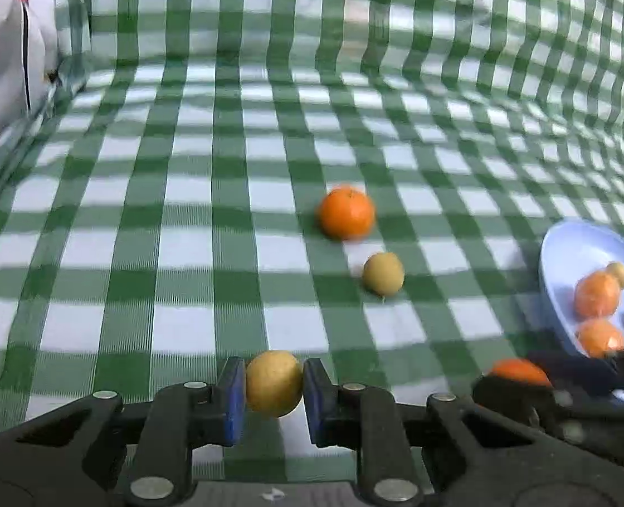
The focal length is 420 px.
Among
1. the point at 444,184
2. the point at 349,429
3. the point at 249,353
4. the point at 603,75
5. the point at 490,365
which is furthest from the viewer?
the point at 603,75

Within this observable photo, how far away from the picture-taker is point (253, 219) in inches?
11.12

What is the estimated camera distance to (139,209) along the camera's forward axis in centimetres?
26.4

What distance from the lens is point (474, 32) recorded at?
49.0cm

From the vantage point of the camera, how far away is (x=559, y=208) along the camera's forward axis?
373 mm

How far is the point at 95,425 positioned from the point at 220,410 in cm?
3.3

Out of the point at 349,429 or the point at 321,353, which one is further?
the point at 321,353

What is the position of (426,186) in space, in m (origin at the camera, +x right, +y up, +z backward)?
(0.100, 0.058, -0.349)

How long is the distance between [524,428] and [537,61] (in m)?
0.643

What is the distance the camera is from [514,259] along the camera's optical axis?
30.5 cm

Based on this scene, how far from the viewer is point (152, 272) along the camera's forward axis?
0.755 feet

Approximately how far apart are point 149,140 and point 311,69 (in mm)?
248

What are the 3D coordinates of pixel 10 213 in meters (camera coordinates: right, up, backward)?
(-0.211, 0.031, -0.236)

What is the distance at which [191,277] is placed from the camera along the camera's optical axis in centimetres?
23.5

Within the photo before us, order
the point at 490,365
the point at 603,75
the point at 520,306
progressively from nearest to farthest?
the point at 490,365 → the point at 520,306 → the point at 603,75

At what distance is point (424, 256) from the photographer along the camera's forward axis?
0.292 metres

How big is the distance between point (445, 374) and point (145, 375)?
0.162 m

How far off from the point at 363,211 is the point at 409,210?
62mm

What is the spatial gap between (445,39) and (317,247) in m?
0.401

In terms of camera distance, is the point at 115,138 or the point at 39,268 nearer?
the point at 39,268

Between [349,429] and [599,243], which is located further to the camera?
[599,243]

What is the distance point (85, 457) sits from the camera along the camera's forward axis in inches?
2.39

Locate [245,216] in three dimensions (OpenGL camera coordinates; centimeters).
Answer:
(-4.5, 2.6, -28.2)
